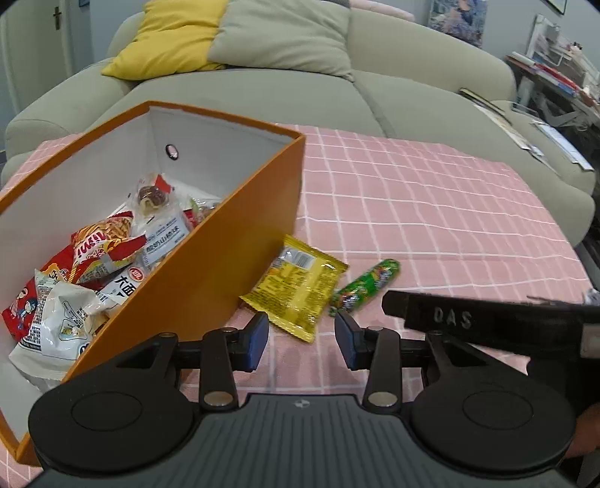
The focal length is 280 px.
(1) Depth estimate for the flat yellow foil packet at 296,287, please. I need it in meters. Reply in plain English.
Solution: The z-distance from the camera to the flat yellow foil packet at 296,287 is 0.233m.
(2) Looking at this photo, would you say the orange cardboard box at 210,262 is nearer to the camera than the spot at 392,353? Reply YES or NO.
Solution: NO
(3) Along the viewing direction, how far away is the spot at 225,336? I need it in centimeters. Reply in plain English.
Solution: Along the camera's viewing axis, the spot at 225,336 is 9.9cm out.
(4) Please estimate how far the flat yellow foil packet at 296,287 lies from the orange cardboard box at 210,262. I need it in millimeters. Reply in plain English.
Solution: The distance from the flat yellow foil packet at 296,287 to the orange cardboard box at 210,262 is 93mm.
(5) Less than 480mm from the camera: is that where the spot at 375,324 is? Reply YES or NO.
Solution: YES
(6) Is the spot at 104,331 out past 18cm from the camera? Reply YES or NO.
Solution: NO
